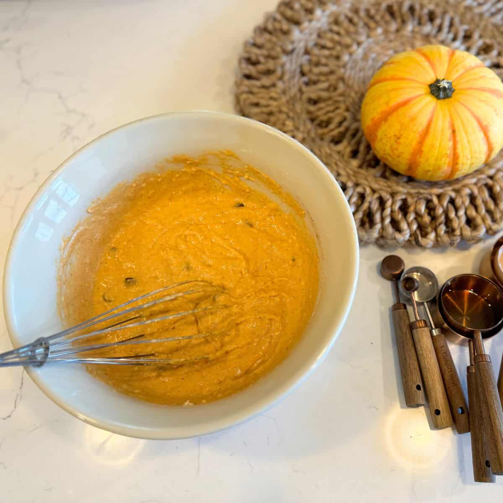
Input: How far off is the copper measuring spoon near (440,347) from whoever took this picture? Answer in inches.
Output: 22.1
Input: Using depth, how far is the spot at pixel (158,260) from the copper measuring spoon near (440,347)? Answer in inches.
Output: 10.1
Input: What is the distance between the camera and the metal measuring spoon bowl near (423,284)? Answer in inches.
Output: 23.3
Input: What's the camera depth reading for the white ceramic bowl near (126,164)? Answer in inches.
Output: 21.8
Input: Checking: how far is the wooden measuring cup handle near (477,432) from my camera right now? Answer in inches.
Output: 20.7
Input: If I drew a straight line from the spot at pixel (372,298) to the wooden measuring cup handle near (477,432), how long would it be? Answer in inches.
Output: 5.7
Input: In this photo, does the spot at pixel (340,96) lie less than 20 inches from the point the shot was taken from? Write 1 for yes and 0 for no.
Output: 0
